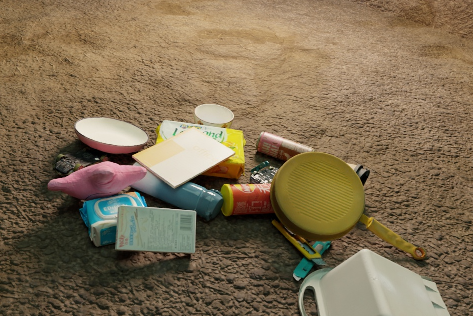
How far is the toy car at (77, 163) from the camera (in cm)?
109.8
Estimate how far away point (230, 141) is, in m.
1.136
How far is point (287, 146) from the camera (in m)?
1.198
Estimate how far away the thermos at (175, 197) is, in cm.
103.1
